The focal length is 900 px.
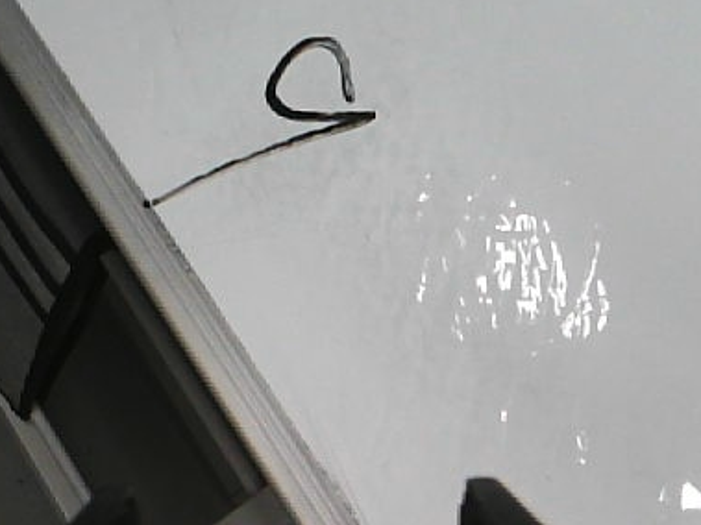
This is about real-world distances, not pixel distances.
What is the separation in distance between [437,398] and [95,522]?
0.237 meters

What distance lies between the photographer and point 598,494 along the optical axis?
30.8 cm

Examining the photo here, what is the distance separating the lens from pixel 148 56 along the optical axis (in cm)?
35.8

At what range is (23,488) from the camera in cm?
109.8

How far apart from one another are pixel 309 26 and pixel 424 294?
0.108 meters

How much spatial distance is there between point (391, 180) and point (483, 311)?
0.058 m

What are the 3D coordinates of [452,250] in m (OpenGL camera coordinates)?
(0.036, 0.004, -0.323)

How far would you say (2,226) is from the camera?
21.45 inches

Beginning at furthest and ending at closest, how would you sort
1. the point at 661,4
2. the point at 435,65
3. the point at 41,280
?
1. the point at 41,280
2. the point at 435,65
3. the point at 661,4

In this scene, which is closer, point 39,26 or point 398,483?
point 398,483

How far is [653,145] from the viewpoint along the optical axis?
30.3 centimetres

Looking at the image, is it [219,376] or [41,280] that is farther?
[41,280]

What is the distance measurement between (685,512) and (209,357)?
176mm

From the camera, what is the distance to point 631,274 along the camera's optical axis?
30.5cm

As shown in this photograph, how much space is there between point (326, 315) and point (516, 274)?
71 mm

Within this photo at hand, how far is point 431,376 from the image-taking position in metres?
0.325

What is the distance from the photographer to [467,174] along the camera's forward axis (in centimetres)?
32.2

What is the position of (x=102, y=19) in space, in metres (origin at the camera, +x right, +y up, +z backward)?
(-0.099, 0.097, -0.363)

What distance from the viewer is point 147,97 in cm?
35.8

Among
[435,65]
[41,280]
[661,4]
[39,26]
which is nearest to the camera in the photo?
[661,4]

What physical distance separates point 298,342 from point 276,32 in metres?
0.117

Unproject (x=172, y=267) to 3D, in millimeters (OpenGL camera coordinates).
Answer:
(-70, -2, -353)
